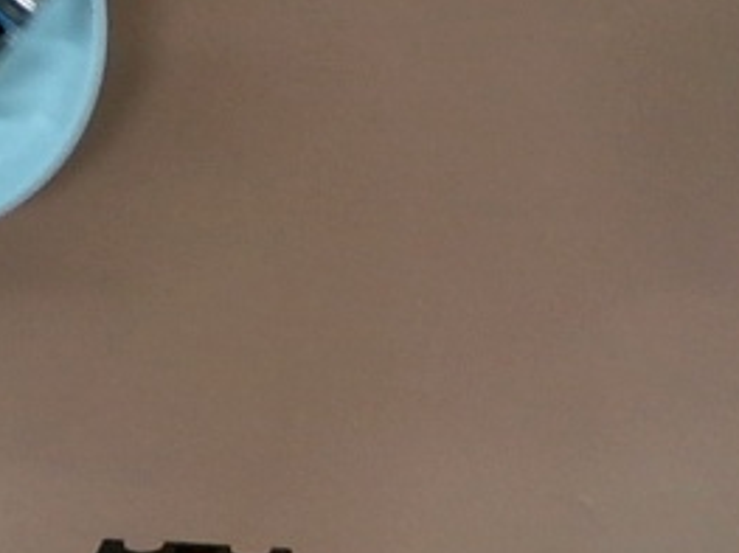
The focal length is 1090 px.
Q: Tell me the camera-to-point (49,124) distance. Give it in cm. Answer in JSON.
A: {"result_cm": 36}
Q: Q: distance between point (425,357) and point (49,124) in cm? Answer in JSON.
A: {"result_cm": 17}
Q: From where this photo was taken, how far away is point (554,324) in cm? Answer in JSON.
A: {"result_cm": 42}
